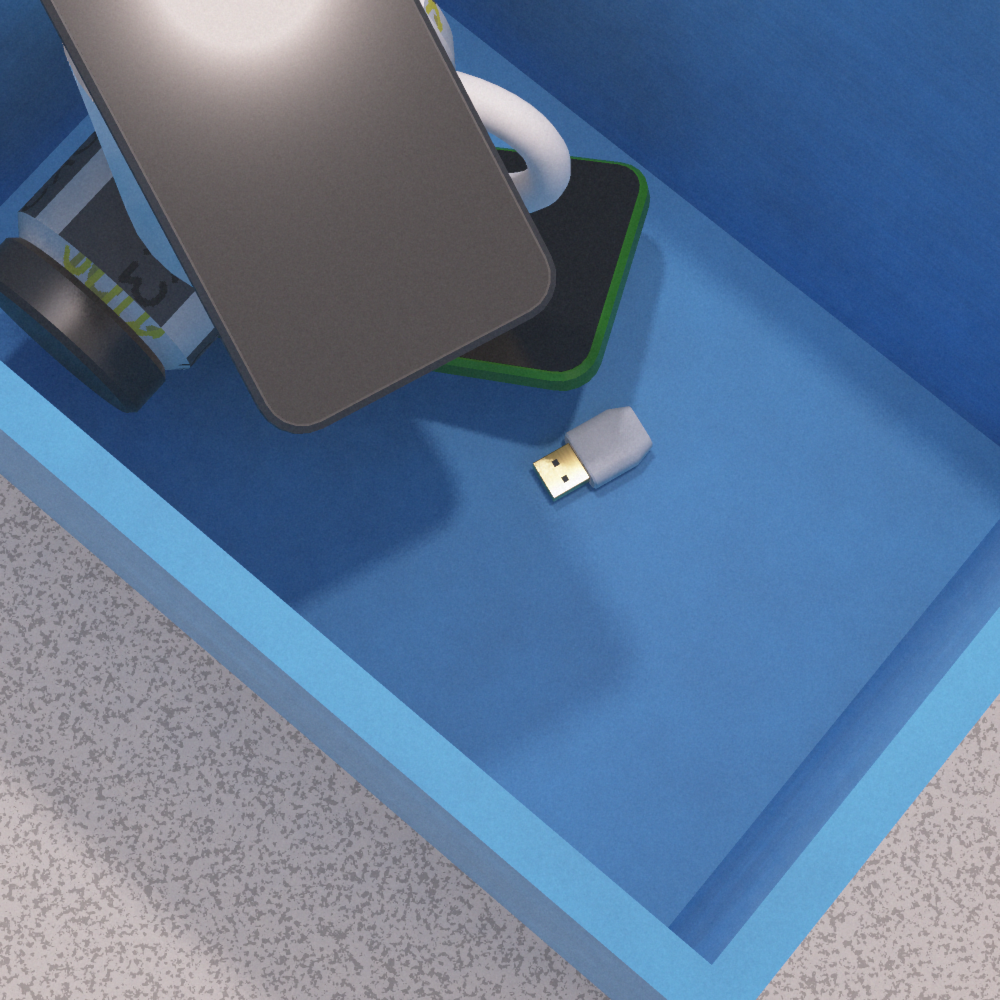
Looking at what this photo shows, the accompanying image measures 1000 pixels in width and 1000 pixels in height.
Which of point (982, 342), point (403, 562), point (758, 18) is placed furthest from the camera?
point (403, 562)

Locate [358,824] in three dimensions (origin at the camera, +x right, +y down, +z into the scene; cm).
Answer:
(-3.9, 9.0, 58.4)

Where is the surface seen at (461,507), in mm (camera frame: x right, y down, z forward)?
(-11, 2, 601)

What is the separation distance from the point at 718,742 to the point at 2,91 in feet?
0.870

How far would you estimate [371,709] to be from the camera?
0.370m

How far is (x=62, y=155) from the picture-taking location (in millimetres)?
625

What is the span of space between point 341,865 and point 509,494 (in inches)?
4.49

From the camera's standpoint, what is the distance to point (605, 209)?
1.885ft

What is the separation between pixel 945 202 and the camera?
1.650 feet

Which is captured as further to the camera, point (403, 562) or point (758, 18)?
point (403, 562)

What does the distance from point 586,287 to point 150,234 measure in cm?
12.1

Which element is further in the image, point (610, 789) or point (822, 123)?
point (610, 789)

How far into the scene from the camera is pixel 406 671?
591 millimetres

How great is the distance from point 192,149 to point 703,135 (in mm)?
183

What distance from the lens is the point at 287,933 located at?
1.894 ft

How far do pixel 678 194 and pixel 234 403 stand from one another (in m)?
0.144

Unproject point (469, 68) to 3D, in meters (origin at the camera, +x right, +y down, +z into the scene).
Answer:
(-0.009, -0.129, 0.631)

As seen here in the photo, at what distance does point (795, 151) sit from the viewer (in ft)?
1.770

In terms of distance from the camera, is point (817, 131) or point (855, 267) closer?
point (817, 131)

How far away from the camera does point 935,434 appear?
1.988ft

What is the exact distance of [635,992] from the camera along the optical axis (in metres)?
0.427

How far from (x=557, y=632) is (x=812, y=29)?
0.191 metres

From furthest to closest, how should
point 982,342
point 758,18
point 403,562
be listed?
1. point 403,562
2. point 982,342
3. point 758,18
